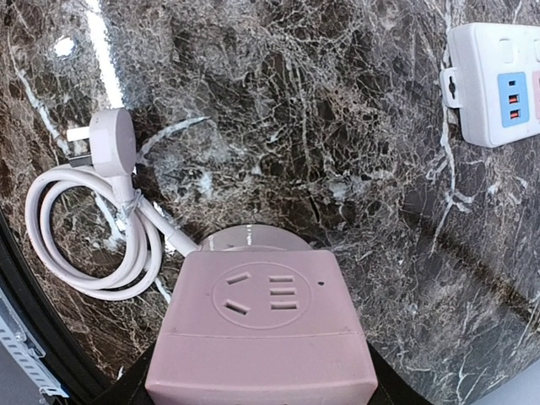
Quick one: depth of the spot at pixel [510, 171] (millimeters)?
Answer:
176 millimeters
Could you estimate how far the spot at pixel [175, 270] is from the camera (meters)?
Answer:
0.186 meters
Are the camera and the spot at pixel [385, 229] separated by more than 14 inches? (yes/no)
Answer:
no
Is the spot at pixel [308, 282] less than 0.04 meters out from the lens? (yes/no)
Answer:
no
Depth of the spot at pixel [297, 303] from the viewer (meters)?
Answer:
0.082 meters
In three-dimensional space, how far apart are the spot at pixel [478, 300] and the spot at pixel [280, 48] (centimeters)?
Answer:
28.3 centimeters
